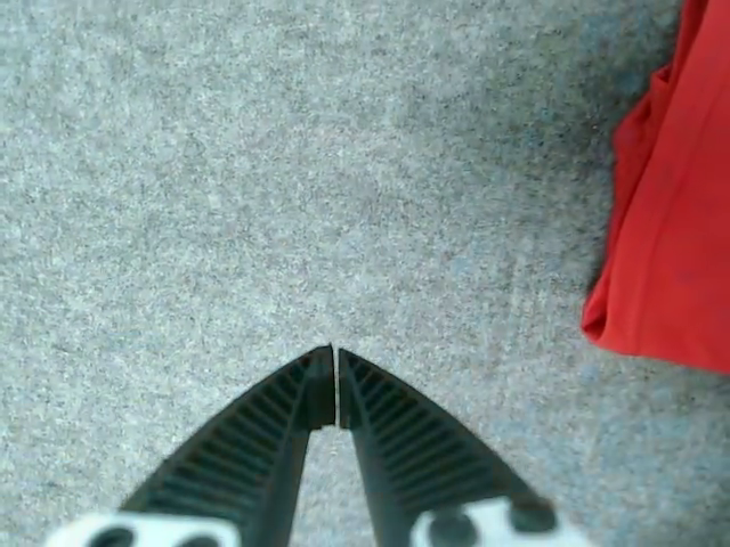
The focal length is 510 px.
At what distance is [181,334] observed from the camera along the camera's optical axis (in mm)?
254

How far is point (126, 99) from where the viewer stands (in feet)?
0.763

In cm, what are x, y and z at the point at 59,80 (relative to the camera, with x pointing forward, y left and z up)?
(23.4, 13.7, 8.8)

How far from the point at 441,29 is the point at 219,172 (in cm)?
11.4

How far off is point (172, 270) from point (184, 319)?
25 millimetres

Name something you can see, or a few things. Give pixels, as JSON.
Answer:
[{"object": "red shirt", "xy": [673, 227]}]

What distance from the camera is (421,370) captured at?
0.798ft

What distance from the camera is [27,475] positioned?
0.926 feet

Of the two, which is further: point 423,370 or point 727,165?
point 423,370

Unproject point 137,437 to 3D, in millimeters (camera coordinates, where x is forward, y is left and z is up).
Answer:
(269, 118, -85)

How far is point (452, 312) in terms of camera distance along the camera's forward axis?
0.235 metres

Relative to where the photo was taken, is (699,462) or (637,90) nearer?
(637,90)

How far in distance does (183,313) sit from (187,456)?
170 mm

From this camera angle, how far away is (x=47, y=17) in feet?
0.751

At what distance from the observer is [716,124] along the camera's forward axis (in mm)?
181

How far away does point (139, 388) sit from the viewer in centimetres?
26.3

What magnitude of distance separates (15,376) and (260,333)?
0.448 feet

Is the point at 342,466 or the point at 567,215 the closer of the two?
the point at 567,215
